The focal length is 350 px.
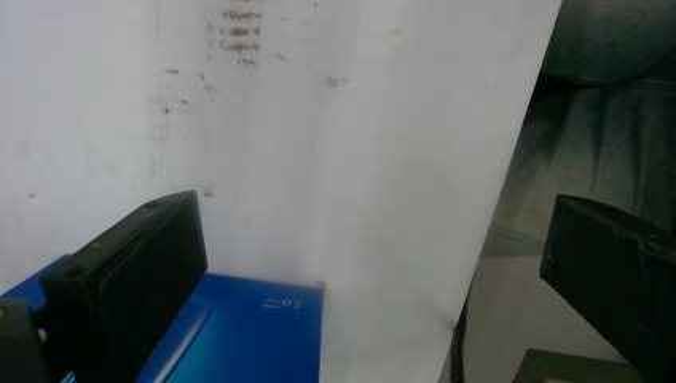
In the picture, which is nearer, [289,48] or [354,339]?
[289,48]

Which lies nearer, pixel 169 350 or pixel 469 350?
pixel 169 350

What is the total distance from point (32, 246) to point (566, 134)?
0.602 meters

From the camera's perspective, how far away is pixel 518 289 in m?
1.143

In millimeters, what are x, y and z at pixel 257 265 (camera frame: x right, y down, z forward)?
(-77, 70, 329)

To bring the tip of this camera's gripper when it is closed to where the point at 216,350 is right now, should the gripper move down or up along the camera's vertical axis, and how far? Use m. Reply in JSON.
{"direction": "down", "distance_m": 0.106}

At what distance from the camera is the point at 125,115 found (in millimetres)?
280

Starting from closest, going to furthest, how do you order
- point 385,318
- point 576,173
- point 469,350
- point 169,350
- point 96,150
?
point 169,350, point 96,150, point 385,318, point 576,173, point 469,350

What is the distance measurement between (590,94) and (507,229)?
0.663 ft

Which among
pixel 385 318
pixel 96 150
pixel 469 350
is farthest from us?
pixel 469 350

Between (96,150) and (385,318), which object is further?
(385,318)

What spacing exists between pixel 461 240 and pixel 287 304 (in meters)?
0.170

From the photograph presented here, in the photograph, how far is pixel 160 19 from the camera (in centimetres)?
25.7

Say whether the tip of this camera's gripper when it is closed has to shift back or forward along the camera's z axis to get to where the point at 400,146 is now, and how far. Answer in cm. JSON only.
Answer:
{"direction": "forward", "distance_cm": 18.0}

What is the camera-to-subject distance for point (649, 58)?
388 mm

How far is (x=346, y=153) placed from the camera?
294mm

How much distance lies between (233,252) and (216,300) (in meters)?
0.047

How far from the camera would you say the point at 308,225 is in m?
0.316

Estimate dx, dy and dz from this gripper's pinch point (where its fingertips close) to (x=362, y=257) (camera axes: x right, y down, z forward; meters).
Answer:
(0.013, 0.055, 0.215)

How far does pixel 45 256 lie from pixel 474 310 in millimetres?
1175

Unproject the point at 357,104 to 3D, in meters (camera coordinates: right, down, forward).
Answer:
(0.016, -0.071, 0.281)

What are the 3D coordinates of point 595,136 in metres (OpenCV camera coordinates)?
(0.320, -0.069, 0.428)

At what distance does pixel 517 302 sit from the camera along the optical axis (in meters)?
1.158

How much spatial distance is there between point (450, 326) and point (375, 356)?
8.6 centimetres

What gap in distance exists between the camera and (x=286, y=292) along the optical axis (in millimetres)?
319

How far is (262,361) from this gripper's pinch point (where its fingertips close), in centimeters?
18.4

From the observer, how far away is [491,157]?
29.8 cm
